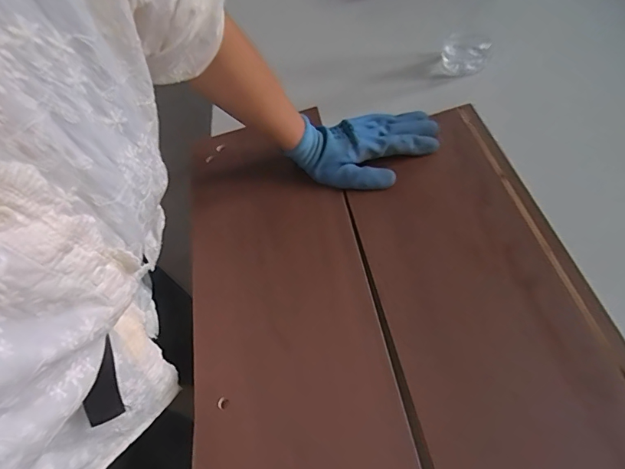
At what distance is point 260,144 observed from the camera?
0.650m

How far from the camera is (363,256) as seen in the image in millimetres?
498

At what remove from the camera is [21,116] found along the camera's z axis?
19.7cm

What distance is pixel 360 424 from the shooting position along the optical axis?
0.402 m

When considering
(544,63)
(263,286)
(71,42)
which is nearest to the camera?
(71,42)

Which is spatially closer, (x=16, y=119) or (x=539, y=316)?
(x=16, y=119)

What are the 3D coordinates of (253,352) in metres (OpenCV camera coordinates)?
(-0.063, 0.127, 0.462)

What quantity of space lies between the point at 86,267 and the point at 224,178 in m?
0.417

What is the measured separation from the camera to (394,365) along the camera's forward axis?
0.426 metres

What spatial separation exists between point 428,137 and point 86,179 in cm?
43.0

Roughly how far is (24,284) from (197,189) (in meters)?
0.445

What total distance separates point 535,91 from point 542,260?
28.96 inches

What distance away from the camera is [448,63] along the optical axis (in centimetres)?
67.6

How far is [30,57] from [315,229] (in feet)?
1.219

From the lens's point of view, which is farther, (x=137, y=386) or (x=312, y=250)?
(x=312, y=250)

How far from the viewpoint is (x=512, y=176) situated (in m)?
0.529

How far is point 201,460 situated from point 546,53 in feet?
3.379

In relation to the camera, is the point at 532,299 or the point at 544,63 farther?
the point at 544,63

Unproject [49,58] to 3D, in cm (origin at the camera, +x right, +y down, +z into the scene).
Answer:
(-12.6, -8.4, 20.7)

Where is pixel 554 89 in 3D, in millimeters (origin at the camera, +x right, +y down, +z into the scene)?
(544, -325, 1010)

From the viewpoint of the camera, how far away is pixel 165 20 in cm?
33.2

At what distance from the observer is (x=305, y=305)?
1.593 feet

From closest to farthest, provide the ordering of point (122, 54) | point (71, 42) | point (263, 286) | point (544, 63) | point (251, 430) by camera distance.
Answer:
point (71, 42) → point (122, 54) → point (251, 430) → point (263, 286) → point (544, 63)
